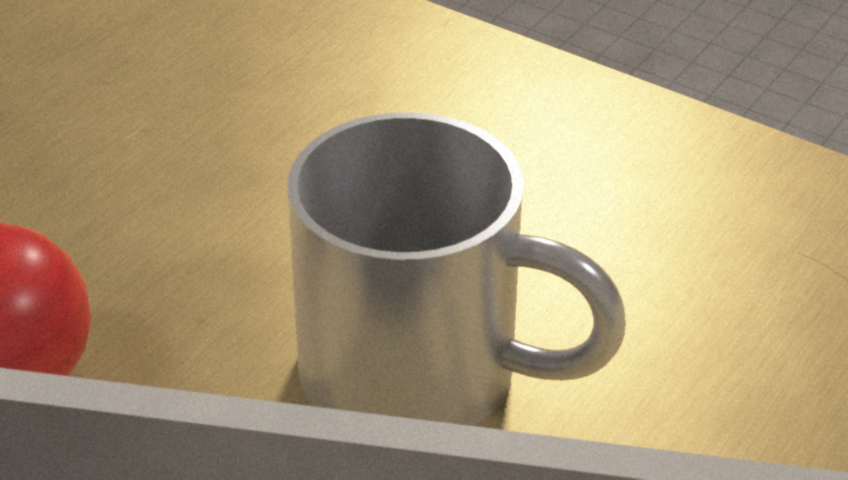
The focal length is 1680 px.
| depth at the spot at pixel 446,410 (mm) | 521 |
| the mug seen at 431,301 camera depth (mm) | 489 |
| depth reading for the spot at pixel 757,436 (mm) | 531 |
| the spot at pixel 512,353 camera range (mm) | 526 |
| more distant of the spot at pixel 97,376 / the spot at pixel 443,456 | spot at pixel 97,376 |
| range to the spot at pixel 546,50 (mm) | 694 |
| distance between the spot at pixel 546,50 and the mug seen at 431,301 (mm) | 231 |
